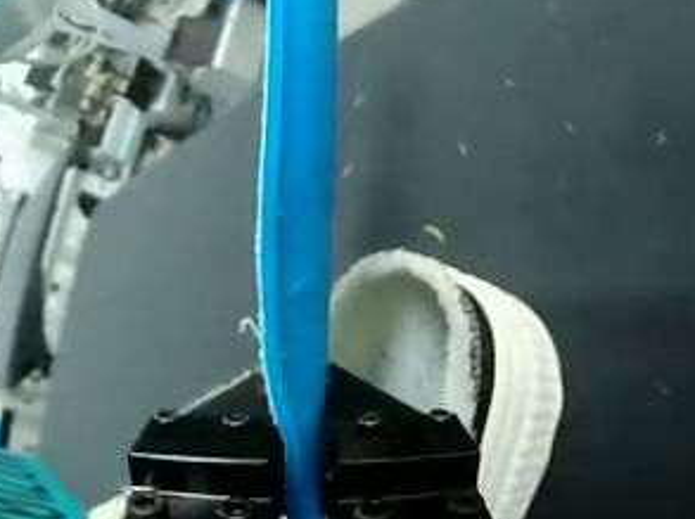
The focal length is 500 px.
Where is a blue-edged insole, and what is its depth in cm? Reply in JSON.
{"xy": [292, 133], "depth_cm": 7.7}
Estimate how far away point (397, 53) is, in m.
0.265
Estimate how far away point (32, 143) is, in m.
4.105
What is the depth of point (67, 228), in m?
1.227
